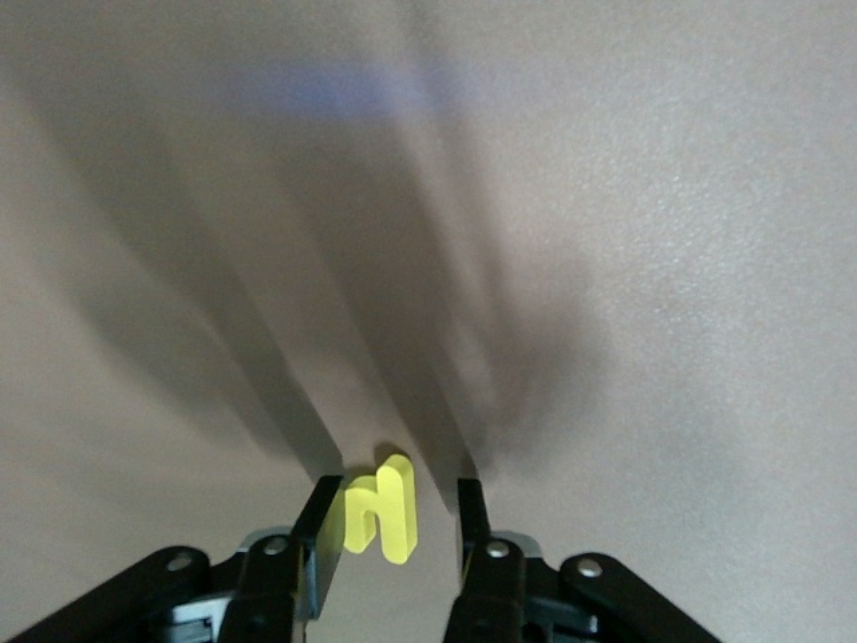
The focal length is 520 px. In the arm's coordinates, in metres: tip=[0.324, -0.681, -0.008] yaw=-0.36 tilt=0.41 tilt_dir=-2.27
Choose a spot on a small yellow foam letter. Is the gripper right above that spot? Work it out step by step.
Small yellow foam letter: at (384, 494)
Spot straight below the gripper: (400, 523)
Gap right in the image: about -0.003 m
Gap up in the image: about 0.018 m
Image right, in the arm's axes = (cos(yaw), sin(yaw)) = (cos(-0.36), sin(-0.36)) = (0.936, -0.352)
Image up, in the arm's axes = (-sin(yaw), cos(yaw)) = (0.352, 0.936)
Move = gap right * image right + gap up * image up = -0.003 * (0.936, -0.352) + 0.018 * (0.352, 0.936) = (0.004, 0.018) m
New position = tip + move = (0.324, -0.681) + (0.004, 0.018) = (0.328, -0.663) m
Length of the move = sqrt(0.004^2 + 0.018^2) = 0.018 m
Lined up (within 0.02 m)? 0.018 < 0.02, so yes
